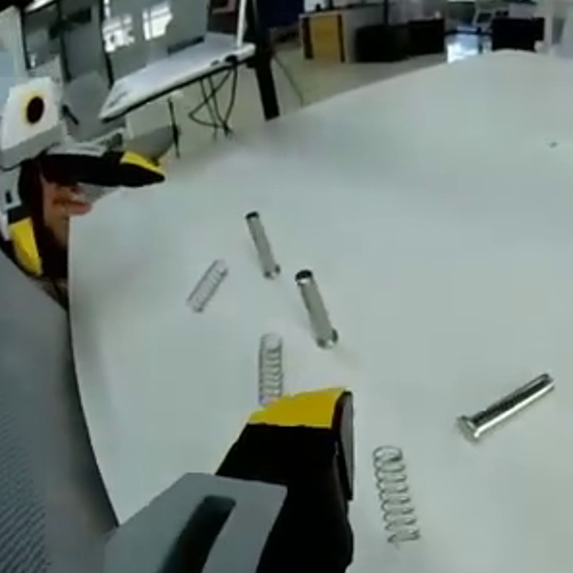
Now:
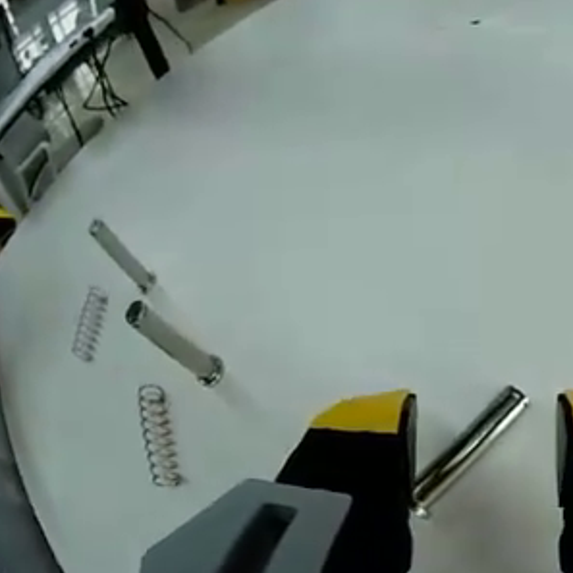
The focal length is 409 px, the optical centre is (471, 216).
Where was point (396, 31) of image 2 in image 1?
[490, 137]
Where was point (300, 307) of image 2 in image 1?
[408, 312]
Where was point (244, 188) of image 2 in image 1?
[364, 227]
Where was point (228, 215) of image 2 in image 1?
[351, 242]
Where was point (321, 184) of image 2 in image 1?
[429, 238]
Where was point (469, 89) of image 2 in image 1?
[544, 196]
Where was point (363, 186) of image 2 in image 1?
[461, 246]
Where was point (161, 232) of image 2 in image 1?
[285, 240]
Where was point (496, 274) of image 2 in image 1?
[548, 316]
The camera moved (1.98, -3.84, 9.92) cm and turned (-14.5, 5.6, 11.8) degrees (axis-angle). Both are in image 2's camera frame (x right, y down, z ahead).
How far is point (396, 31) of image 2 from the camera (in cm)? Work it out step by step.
Same point in image 1: (490, 137)
Lens distortion: too large to triangulate
Estimated depth ≈ 41.7 cm
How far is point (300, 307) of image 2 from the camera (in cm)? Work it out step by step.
Same point in image 1: (408, 312)
Lens distortion: too large to triangulate
Estimated depth ≈ 18.6 cm
